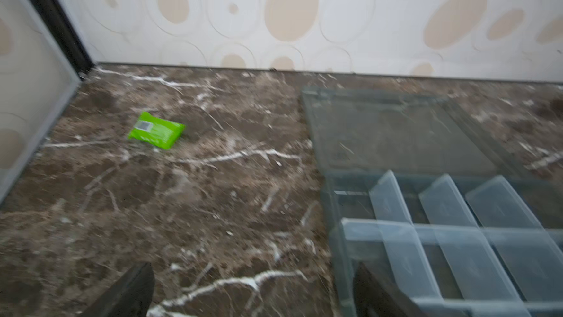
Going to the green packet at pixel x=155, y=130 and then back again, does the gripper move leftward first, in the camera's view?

yes

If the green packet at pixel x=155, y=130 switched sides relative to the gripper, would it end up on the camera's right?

yes

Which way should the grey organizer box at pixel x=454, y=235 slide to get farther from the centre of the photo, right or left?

right

